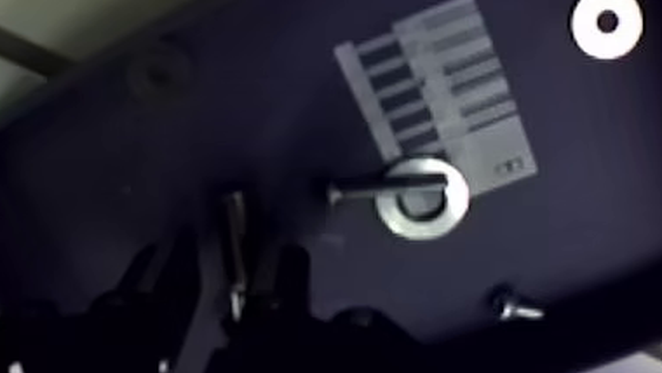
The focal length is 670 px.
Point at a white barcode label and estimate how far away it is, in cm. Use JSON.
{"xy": [424, 72], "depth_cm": 15.9}
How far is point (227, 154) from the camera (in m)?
0.173
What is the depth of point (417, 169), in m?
0.170
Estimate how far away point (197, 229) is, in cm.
18.4
